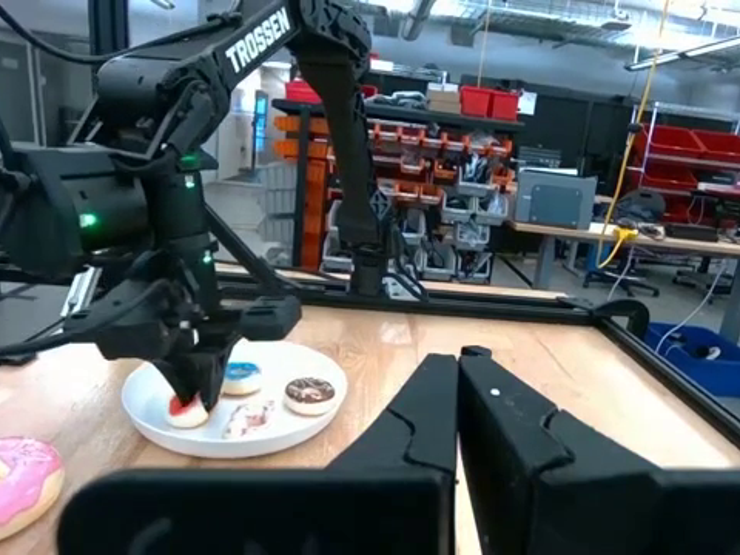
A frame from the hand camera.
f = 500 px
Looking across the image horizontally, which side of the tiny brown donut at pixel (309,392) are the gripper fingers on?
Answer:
Right
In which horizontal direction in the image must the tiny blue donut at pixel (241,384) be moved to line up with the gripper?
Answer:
Right
